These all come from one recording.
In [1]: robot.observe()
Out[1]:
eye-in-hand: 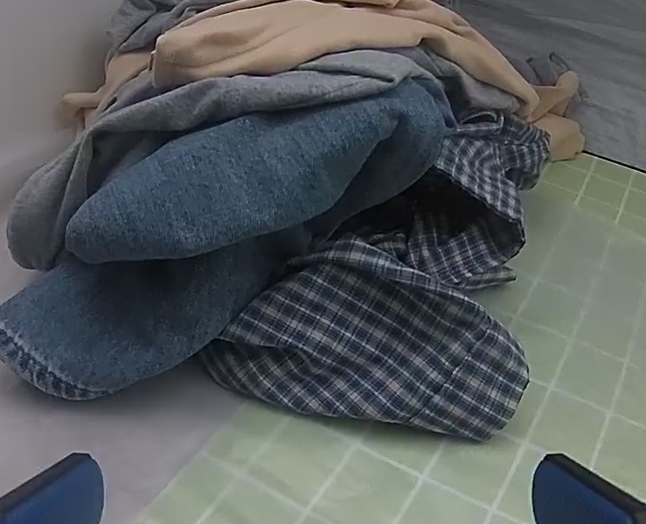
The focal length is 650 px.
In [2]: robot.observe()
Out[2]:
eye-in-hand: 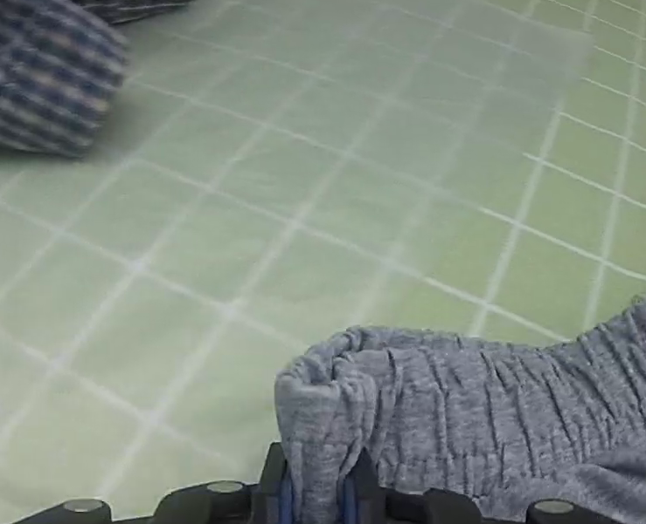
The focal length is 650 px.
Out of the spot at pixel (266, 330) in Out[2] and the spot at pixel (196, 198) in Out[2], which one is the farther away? The spot at pixel (196, 198) in Out[2].
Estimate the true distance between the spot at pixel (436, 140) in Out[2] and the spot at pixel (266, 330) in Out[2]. 12.5 centimeters.
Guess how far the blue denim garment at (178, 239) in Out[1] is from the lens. 29.2 centimeters.
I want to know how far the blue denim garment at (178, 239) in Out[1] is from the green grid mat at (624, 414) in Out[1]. 25.9 centimeters.
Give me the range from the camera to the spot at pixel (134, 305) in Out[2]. 21.3 centimeters.
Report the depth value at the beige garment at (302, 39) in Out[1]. 34.2 centimeters.
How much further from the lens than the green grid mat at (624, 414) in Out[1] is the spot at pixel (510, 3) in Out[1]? 25.2 centimeters.
